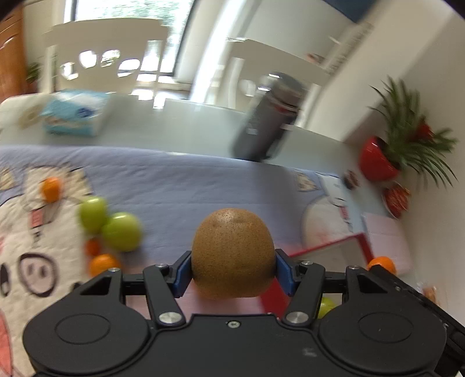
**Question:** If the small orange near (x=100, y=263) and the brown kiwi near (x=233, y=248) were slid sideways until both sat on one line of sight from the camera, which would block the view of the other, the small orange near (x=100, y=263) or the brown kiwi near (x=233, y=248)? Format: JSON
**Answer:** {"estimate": "the brown kiwi"}

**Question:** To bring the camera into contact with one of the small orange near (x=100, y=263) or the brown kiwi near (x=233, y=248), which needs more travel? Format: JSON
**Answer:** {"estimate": "the small orange"}

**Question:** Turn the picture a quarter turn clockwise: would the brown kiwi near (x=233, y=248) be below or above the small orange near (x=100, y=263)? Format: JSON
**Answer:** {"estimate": "below"}

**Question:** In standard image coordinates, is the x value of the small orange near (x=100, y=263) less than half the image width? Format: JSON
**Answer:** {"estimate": "yes"}

